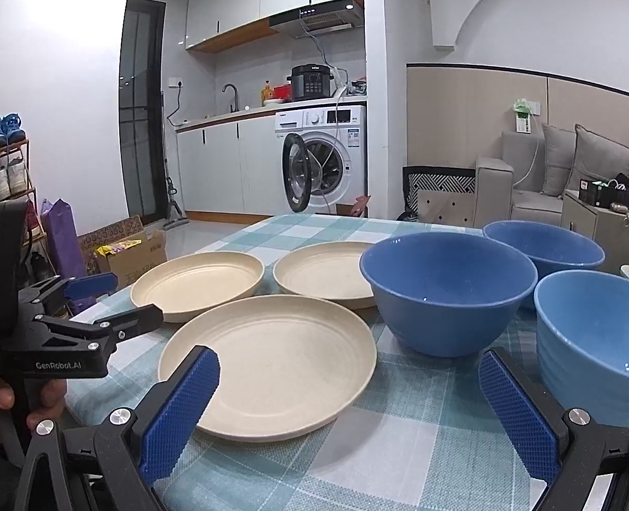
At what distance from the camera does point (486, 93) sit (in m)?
1.747

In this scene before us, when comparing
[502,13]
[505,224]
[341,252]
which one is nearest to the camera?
[505,224]

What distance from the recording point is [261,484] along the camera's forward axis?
16.3 cm

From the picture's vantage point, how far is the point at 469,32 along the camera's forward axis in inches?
64.64

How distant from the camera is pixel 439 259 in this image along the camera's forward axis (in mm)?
340

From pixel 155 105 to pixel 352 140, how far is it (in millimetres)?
1860

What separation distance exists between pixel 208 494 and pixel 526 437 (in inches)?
7.48

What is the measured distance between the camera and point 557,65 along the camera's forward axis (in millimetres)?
1397

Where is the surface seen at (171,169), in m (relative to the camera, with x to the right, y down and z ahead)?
(-1.343, -0.790, 2.646)

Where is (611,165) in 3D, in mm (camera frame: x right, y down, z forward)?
(1615, -520, 1093)

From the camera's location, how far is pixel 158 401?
0.250ft

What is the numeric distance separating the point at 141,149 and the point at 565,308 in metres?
2.927

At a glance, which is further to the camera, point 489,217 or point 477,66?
point 477,66

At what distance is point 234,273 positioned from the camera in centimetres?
47.4

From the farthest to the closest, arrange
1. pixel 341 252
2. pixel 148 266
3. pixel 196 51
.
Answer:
1. pixel 196 51
2. pixel 148 266
3. pixel 341 252

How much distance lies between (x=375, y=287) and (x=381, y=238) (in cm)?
38.7

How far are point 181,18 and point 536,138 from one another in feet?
10.579

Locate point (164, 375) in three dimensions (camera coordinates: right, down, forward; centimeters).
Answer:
(-13.2, 10.1, 23.4)

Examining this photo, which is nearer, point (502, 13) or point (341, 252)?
point (341, 252)

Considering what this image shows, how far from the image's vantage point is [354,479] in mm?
164

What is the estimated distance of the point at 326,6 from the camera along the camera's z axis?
1741mm

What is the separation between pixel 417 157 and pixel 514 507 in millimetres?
2342

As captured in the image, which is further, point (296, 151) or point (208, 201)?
point (208, 201)
